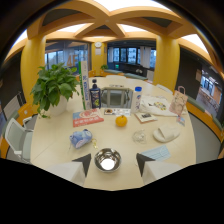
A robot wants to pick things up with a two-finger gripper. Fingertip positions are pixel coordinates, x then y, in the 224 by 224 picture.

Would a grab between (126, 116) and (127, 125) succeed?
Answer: No

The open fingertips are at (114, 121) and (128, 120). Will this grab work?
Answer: Yes

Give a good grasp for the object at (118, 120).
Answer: [[114, 121], [128, 120]]

